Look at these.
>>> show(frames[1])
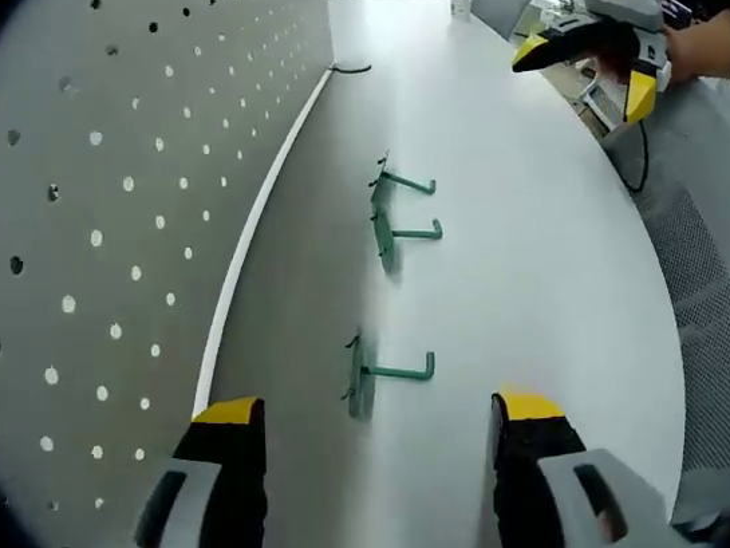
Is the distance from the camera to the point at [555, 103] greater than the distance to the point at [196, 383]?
Yes
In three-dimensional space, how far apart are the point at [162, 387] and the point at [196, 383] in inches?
1.1 inches
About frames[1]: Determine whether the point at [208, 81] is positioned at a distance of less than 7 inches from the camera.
Yes
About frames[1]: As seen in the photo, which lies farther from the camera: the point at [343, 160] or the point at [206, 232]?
The point at [343, 160]
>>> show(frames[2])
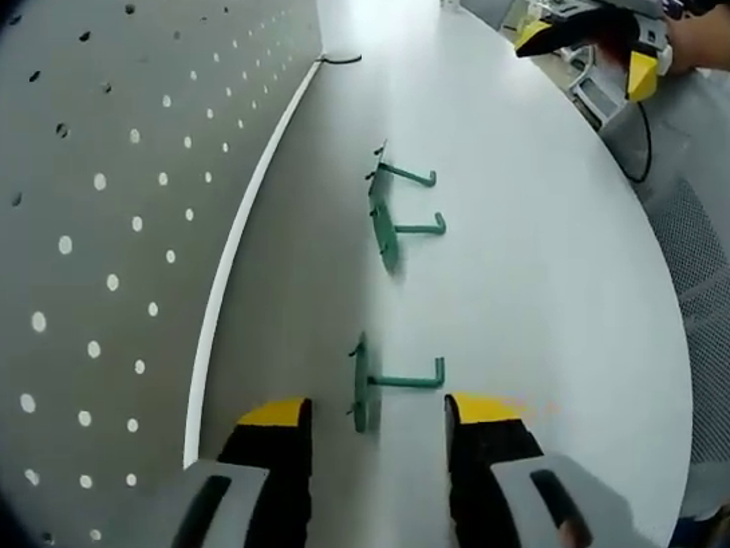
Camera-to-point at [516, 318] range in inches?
5.4 inches
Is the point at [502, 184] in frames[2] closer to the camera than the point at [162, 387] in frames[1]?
No
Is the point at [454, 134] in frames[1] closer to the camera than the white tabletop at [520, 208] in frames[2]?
No
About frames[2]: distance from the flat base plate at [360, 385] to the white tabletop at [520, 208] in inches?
6.1 inches
